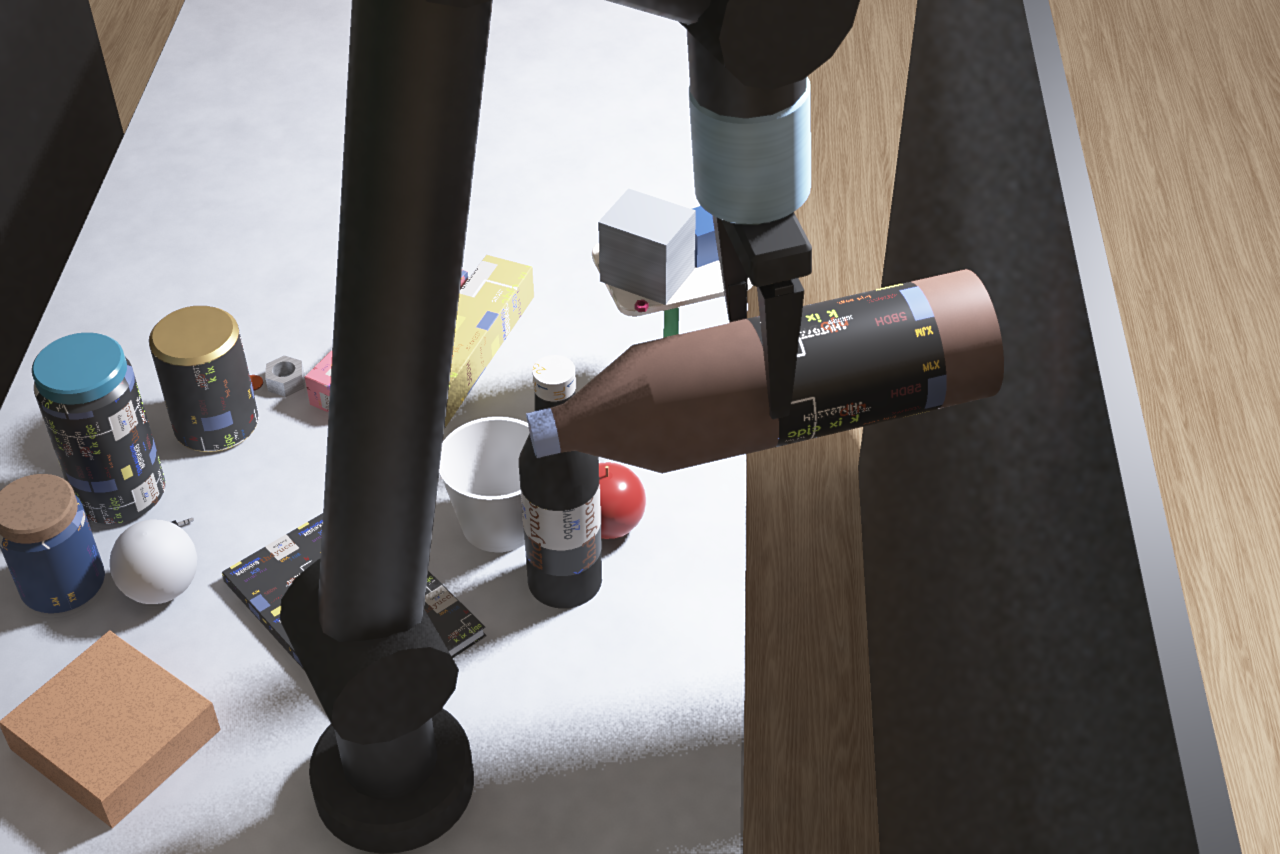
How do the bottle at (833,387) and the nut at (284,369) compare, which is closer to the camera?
That's the bottle.
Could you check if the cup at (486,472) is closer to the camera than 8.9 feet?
Yes.
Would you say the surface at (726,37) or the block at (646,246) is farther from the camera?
The block at (646,246), by depth.
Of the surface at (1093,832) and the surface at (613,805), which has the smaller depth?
The surface at (1093,832) is closer to the camera.
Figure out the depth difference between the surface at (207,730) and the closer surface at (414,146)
1.4 feet more distance.
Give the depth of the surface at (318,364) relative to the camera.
Depth: 4.9 feet.
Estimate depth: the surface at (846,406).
I'd estimate 3.6 feet.
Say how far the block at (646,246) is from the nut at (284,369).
Estimated: 1.3 feet.
